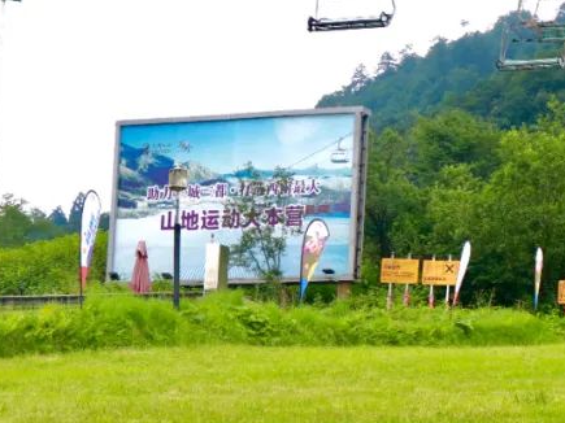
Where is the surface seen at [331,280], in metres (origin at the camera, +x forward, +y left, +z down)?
(45.37, -1.46, 2.06)

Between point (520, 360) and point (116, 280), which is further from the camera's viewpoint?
point (116, 280)

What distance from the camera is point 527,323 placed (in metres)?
38.0

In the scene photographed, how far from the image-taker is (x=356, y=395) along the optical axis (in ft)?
60.1

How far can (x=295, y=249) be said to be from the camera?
154 feet

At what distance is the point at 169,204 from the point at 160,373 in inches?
1048

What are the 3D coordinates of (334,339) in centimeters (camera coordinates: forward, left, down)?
(3450, -117, 288)

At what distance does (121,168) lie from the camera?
50.9m

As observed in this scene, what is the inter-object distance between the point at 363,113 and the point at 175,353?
19275mm

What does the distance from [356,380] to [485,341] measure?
50.9ft

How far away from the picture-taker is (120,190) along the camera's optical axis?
50.6 meters

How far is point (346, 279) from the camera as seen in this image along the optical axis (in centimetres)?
4527

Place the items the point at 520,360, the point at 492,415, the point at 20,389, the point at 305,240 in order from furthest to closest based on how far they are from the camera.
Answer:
1. the point at 305,240
2. the point at 520,360
3. the point at 20,389
4. the point at 492,415

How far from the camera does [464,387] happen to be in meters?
19.7

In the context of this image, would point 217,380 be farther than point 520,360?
No

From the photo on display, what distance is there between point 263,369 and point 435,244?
31558 millimetres

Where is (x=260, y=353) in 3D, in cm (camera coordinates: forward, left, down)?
(2856, 41, 264)

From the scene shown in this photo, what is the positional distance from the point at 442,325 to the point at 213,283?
35.5ft

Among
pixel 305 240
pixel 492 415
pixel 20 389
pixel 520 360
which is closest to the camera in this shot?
pixel 492 415

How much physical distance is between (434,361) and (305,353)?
356 cm

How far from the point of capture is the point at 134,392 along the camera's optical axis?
19.5 metres

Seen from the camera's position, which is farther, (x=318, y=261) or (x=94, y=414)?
(x=318, y=261)

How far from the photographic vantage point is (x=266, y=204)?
156ft
